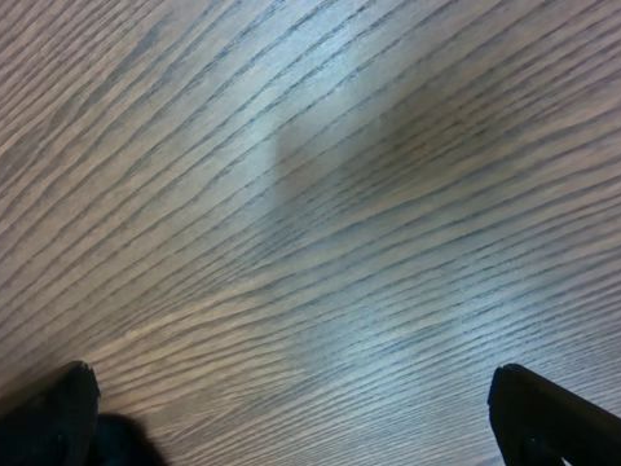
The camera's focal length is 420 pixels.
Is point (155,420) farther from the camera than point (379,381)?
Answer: yep
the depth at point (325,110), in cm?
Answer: Approximately 18.5 centimetres.
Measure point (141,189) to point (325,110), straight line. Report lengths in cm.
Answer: My estimate is 10.1 centimetres.
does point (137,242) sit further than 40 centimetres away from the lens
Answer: nope
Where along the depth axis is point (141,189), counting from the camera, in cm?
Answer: It's 21.1 centimetres away.
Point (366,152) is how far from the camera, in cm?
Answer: Roughly 18.9 centimetres.
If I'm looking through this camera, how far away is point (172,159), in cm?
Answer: Roughly 20.3 centimetres.
